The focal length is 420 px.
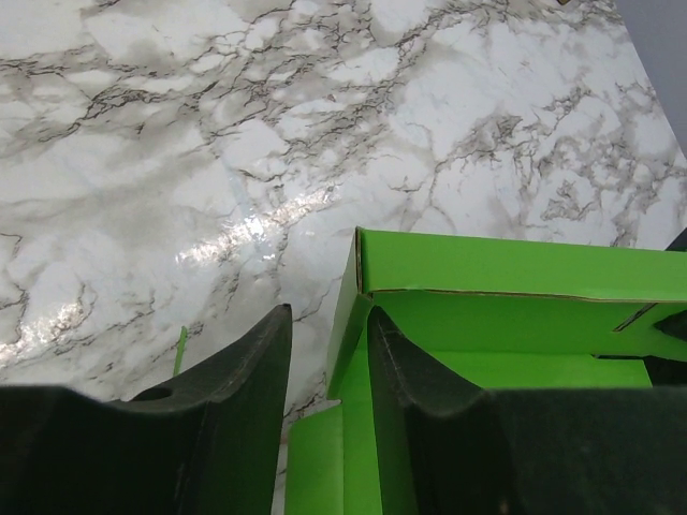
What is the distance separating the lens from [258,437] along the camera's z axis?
8.4cm

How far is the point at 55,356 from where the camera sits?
0.651 feet

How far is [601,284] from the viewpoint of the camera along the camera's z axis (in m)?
0.126

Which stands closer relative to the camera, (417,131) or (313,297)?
(313,297)

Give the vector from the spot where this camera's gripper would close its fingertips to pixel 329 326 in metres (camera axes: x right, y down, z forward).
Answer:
(-0.005, 0.022, 0.120)

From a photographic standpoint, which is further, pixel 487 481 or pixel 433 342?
pixel 433 342

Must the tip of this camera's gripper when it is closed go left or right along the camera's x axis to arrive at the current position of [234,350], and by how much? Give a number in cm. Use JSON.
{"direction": "left", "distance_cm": 2.0}

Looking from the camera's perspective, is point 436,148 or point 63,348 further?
point 436,148

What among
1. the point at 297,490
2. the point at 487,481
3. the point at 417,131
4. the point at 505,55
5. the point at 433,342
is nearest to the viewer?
the point at 487,481

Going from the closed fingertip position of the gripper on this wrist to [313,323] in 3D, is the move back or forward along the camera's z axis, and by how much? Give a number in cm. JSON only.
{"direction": "forward", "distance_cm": 11.5}

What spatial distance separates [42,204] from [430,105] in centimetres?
28.2

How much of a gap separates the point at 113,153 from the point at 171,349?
0.363ft

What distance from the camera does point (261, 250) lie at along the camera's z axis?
0.257 m

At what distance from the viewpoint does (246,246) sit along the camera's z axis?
25.3 centimetres

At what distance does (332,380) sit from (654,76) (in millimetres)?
669

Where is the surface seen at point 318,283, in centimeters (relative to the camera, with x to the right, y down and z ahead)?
(-1.8, 1.4, 27.0)

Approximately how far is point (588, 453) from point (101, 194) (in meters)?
0.246

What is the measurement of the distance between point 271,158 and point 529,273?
192 millimetres

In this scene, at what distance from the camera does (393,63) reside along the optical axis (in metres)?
0.337

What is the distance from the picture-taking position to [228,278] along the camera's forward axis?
9.61 inches

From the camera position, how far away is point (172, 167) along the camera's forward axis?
0.790 feet

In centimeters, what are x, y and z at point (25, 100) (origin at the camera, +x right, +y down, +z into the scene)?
(-16.4, -8.3, 21.2)

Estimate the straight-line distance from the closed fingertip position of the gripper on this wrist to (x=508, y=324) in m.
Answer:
0.074

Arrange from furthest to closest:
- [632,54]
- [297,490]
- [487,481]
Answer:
[632,54]
[297,490]
[487,481]

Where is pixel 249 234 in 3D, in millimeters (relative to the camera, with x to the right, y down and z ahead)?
(-59, -17, 255)

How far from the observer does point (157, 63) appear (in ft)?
0.812

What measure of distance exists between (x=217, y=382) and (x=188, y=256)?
170mm
